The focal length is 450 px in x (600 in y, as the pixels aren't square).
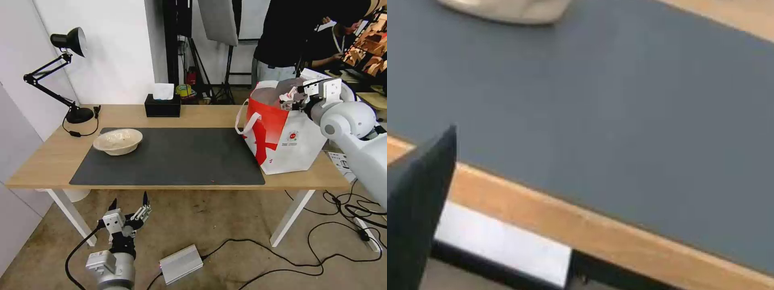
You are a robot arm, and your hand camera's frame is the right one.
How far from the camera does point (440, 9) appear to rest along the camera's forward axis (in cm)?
42.4

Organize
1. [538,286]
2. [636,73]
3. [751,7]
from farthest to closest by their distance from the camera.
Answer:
1. [538,286]
2. [751,7]
3. [636,73]

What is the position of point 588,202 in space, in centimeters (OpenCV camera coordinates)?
(0.6, 2.8, 28.6)

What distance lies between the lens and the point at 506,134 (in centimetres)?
31.6

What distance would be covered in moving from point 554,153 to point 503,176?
43mm

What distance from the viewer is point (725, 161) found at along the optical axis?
0.35 m

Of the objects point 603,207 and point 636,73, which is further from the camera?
point 636,73

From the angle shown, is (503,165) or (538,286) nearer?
(503,165)

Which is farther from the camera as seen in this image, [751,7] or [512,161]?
[751,7]

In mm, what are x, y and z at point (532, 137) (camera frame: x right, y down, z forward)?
(-34, -4, 320)

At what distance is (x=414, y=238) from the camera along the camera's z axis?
0.11 m

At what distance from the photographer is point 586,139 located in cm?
33.4

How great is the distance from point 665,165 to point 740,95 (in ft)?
0.53

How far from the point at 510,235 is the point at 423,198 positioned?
118.5 cm

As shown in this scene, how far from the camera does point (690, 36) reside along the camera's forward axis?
1.758 feet

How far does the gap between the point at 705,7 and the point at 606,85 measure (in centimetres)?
31.2

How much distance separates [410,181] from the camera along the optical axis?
0.10m

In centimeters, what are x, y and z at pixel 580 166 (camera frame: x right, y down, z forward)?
(0.0, 1.2, 31.0)

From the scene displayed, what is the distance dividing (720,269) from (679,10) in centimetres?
38.3

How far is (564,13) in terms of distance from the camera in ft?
1.61

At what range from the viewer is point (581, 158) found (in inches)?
12.45

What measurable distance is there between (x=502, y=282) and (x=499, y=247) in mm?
77

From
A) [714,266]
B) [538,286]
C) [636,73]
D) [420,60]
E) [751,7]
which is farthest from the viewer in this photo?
[538,286]
